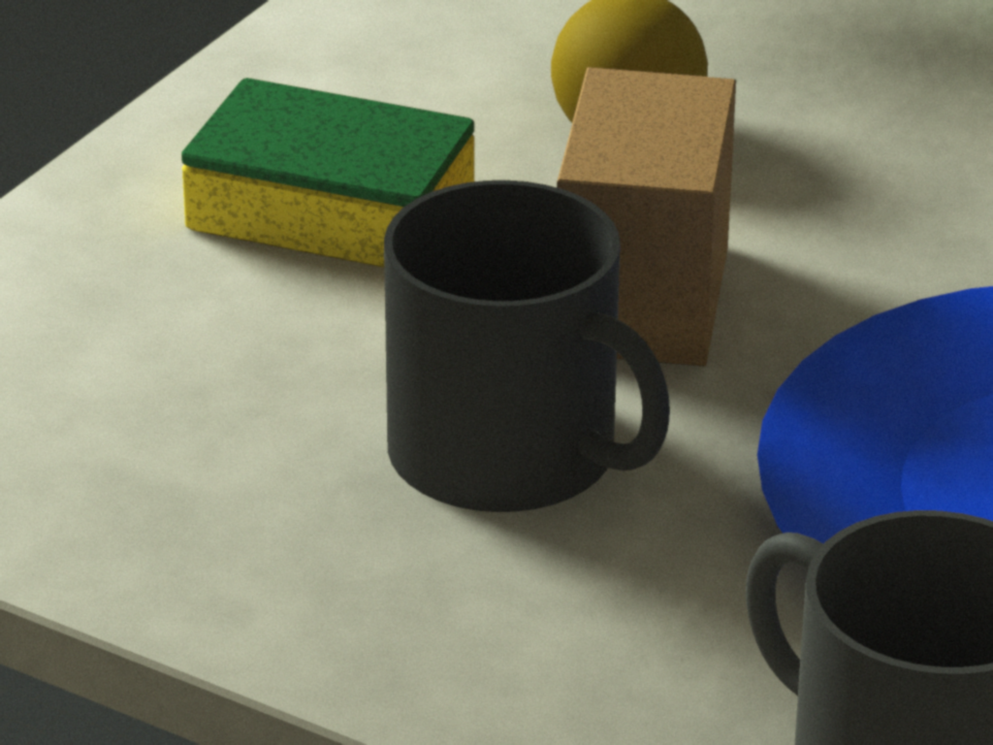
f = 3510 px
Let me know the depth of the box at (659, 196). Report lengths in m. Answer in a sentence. It's about 1.32 m away.
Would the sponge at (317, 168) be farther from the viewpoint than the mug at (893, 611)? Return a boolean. True
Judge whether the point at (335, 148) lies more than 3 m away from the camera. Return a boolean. False
